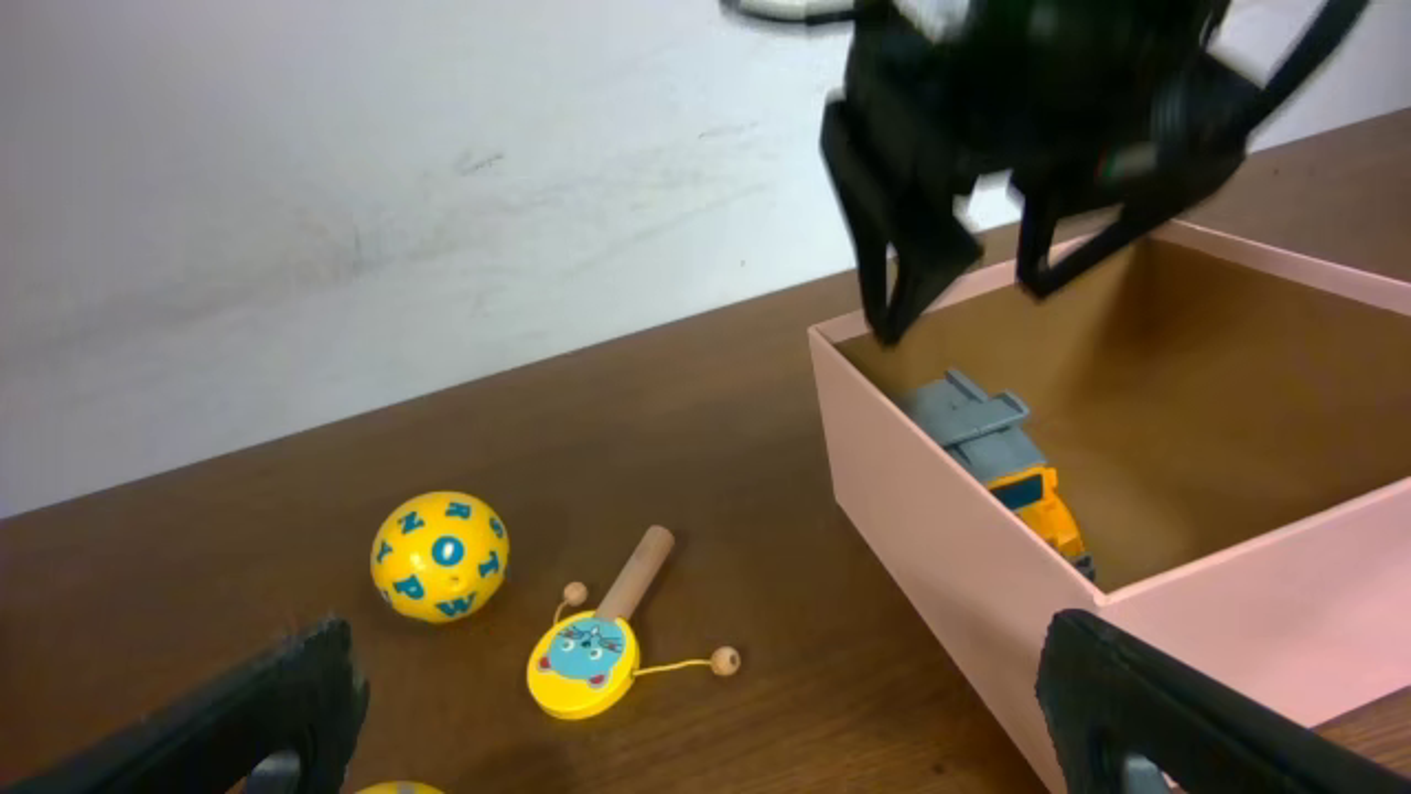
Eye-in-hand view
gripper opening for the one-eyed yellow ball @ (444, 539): 6.1 cm.
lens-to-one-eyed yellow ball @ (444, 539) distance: 33.1 cm.
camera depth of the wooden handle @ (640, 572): 34.6 cm.
